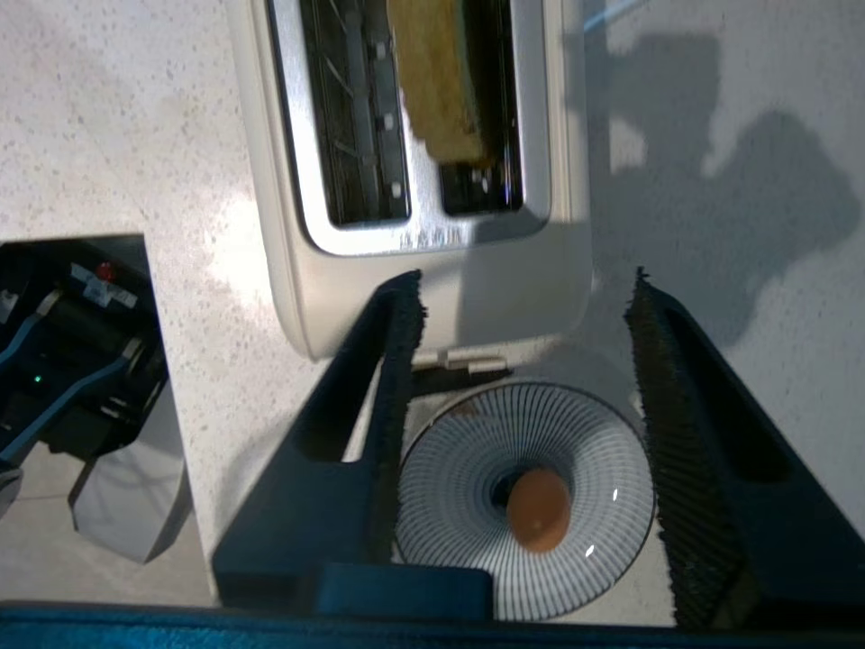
gripper opening for the egg seen at x=539, y=510: 4.0 cm
measured depth of the egg seen at x=539, y=510: 36.6 cm
